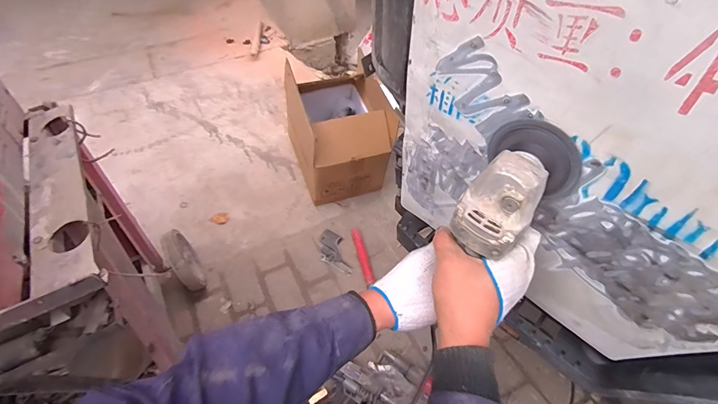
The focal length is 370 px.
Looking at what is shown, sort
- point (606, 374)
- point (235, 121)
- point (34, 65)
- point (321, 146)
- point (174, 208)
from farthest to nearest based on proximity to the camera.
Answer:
point (34, 65)
point (235, 121)
point (174, 208)
point (321, 146)
point (606, 374)

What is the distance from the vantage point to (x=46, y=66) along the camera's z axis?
5.252 ft

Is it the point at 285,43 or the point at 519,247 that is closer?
the point at 519,247

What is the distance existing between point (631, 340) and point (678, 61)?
1.015ft

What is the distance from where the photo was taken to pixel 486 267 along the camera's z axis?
38.1 centimetres

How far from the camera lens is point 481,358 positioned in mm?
353

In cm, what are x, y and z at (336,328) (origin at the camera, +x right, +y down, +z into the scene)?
(-2.5, 14.0, 41.0)

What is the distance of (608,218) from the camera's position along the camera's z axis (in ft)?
1.176

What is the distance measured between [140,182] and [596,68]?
54.92 inches

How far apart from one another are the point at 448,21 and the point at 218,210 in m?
1.047

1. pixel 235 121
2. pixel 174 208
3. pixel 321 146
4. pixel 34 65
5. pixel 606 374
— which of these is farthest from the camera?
pixel 34 65

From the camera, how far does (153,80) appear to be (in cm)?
155.5

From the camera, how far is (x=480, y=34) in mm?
358

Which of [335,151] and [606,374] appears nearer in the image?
[606,374]

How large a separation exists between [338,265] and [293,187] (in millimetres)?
345

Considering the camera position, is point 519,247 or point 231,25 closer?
point 519,247

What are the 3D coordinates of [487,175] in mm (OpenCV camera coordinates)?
(123, -25, 353)

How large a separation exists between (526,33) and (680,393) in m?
0.396

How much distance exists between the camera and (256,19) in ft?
5.883

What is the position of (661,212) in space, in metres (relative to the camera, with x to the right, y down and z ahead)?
(0.261, 0.009, 0.319)

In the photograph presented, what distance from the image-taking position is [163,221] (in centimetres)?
123.8

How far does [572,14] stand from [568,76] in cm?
5.0

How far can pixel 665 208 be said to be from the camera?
1.038ft
